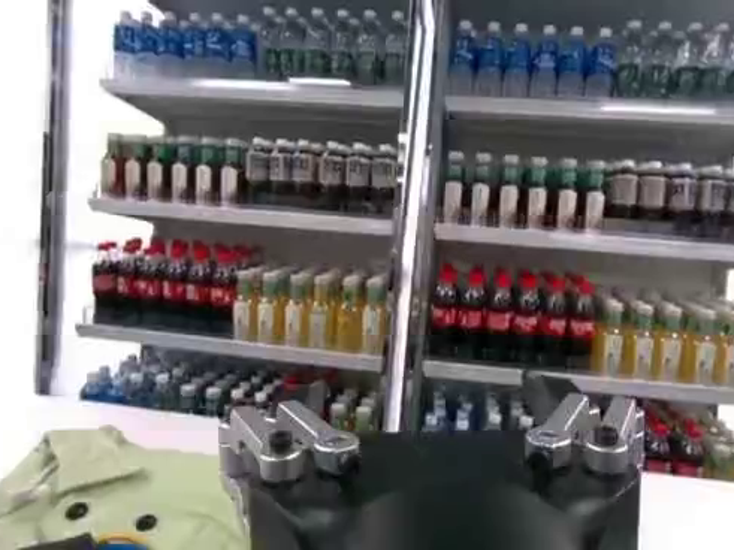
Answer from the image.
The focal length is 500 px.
Seen from the camera, pixel (477, 109) lies at a depth of 1.28 meters.
Of pixel (39, 308) and pixel (223, 168), the one nearer the lens is pixel (223, 168).
The camera is separated from pixel (272, 305) by 1.38 meters.
Pixel (495, 289) sits 1.28 meters from the camera.
The z-distance from the camera to pixel (470, 313) is 1.27 meters.
